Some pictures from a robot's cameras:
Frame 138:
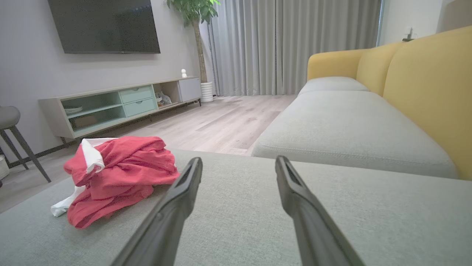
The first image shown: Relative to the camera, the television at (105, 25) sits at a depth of 1.9 metres.
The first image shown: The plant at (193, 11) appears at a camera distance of 2.9 metres.
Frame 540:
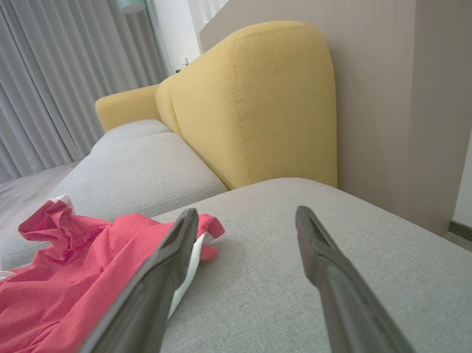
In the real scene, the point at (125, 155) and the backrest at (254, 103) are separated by 0.7 metres, point to point.
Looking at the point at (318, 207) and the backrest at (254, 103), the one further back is the backrest at (254, 103).
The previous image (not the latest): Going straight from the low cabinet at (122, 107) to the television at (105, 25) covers 0.9 metres.
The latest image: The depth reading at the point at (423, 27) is 0.5 metres.
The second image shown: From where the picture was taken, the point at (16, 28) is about 2.7 metres away.
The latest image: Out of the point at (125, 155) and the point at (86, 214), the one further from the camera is the point at (125, 155).
